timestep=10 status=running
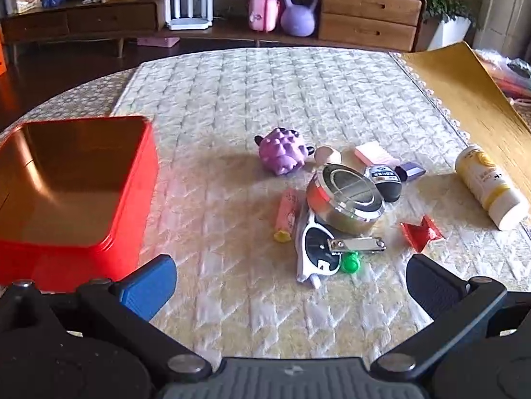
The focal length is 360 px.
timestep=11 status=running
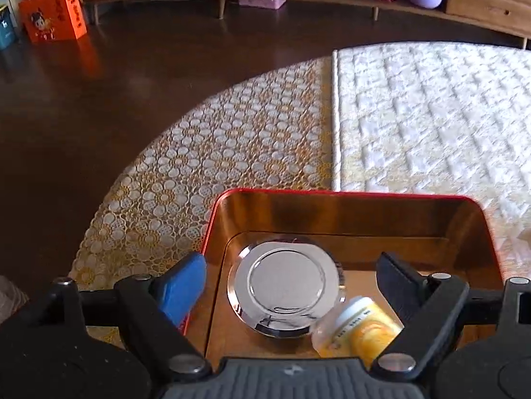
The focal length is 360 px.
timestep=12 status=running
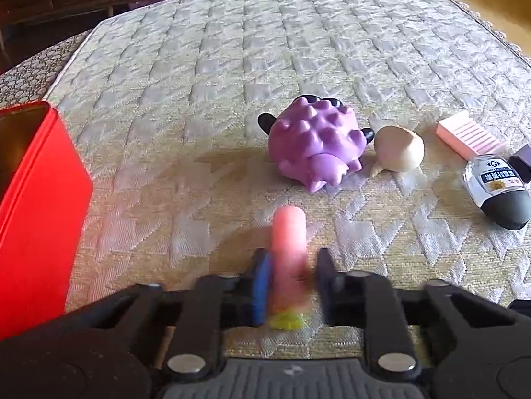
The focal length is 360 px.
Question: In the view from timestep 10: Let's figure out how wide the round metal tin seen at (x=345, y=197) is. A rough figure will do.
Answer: 7 cm

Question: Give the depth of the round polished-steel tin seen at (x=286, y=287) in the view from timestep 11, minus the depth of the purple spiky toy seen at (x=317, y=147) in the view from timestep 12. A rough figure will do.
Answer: 4 cm

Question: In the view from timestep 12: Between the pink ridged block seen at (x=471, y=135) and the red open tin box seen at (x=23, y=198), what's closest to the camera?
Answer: The red open tin box

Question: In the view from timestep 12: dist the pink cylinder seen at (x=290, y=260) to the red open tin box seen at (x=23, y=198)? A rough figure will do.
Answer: 12 cm

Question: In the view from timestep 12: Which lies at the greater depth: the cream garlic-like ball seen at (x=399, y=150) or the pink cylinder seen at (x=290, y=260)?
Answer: The cream garlic-like ball

